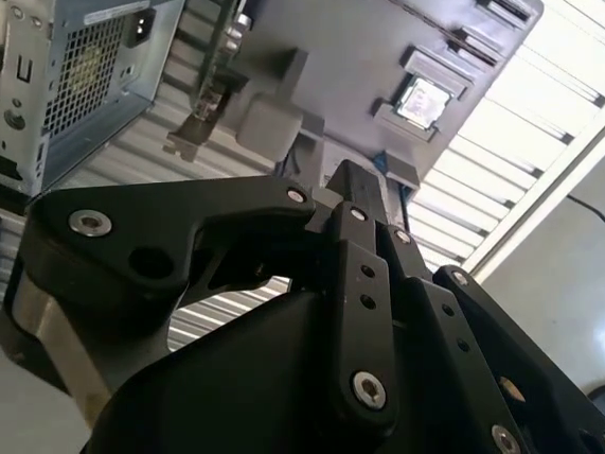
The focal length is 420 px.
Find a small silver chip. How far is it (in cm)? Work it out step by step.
Pixel: (422, 103)
Edges: (404, 92), (441, 114)
Apparent size = sqrt((441 - 404)^2 + (114 - 92)^2) = 43 px
Real size: about 3.6 cm
Distance = focal length * real size / apparent size = 420 * 3.6 / 43 = 35.2 cm
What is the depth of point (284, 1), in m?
0.307
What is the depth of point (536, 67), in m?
0.336
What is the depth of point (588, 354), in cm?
155.3
